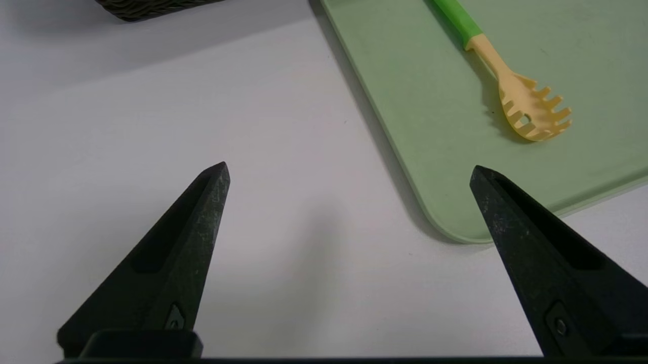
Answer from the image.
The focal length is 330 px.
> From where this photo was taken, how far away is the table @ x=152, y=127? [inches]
Roughly 9.5 inches.
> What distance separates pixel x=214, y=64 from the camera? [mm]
Roughly 262 millimetres.
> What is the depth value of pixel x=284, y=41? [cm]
Roughly 27.1 centimetres.
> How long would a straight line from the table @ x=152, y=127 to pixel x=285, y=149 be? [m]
Roughly 0.102 metres.
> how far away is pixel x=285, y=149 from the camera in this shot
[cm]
Roughly 23.6 centimetres.
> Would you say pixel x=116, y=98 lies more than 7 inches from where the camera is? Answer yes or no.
Yes.
